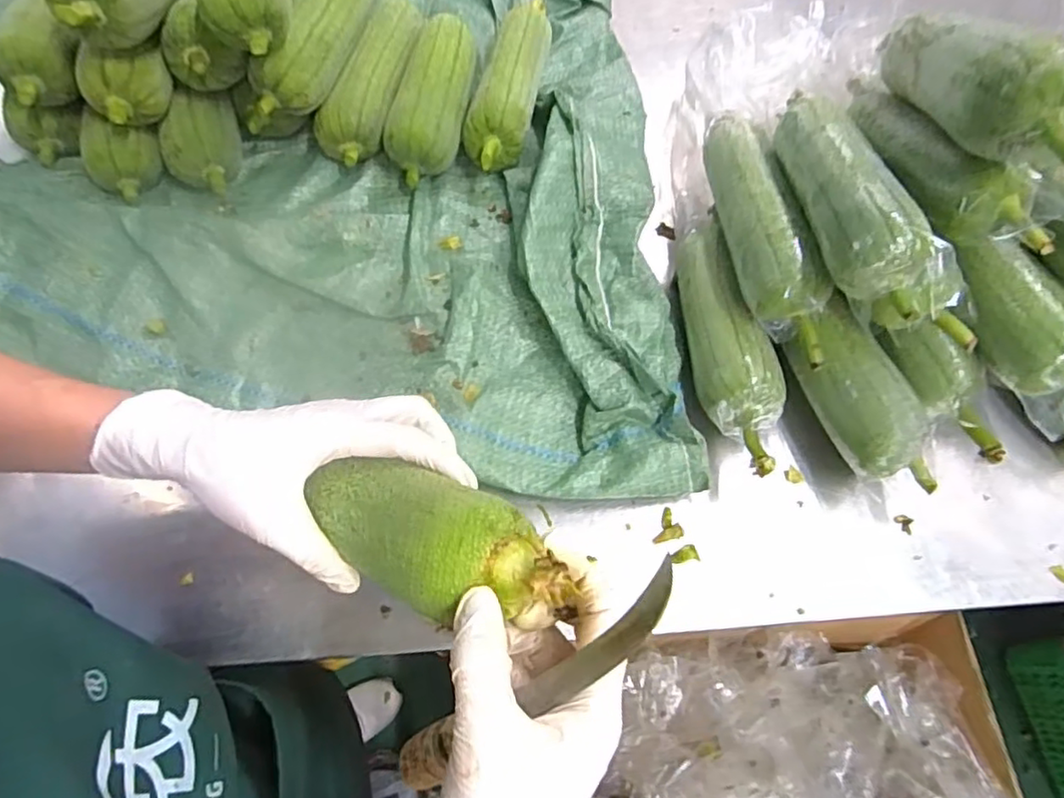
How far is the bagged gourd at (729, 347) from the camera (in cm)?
51.1
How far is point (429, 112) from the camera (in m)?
0.572
